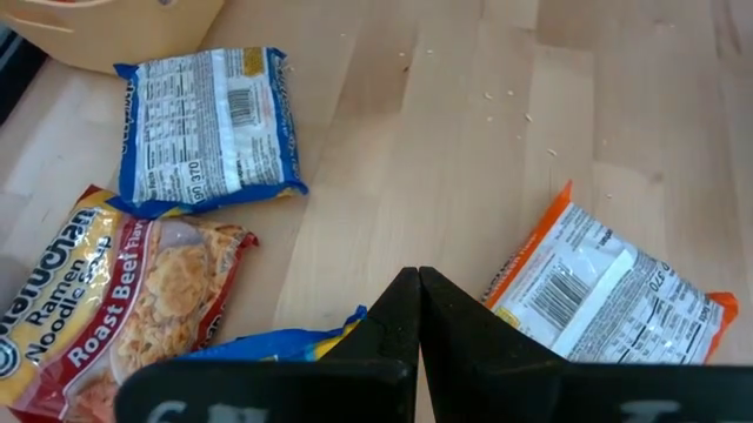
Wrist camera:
- would the blue packet at <210, 146> be more than 20 centimeters across
Yes or no?
- No.
- Give me the range from the camera to the blue packet at <210, 146>.
- 23.7 centimeters.
